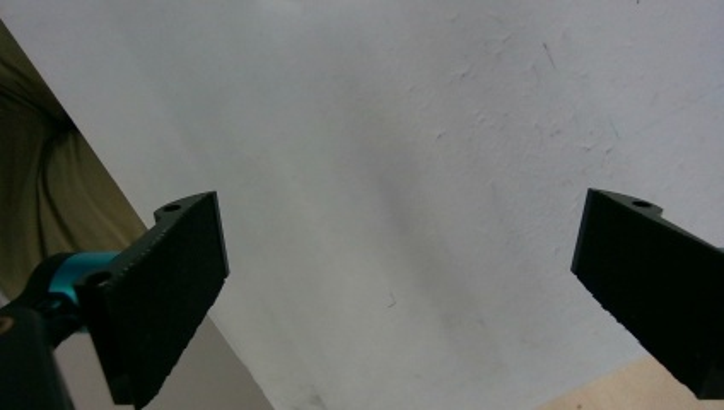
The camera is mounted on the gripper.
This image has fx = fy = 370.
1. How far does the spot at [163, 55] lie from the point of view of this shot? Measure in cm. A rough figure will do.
20
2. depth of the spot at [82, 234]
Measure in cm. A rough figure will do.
34
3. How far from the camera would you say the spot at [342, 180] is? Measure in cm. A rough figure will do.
20
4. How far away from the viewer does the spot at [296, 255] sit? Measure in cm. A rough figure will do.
21
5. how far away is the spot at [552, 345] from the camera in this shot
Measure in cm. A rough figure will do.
22
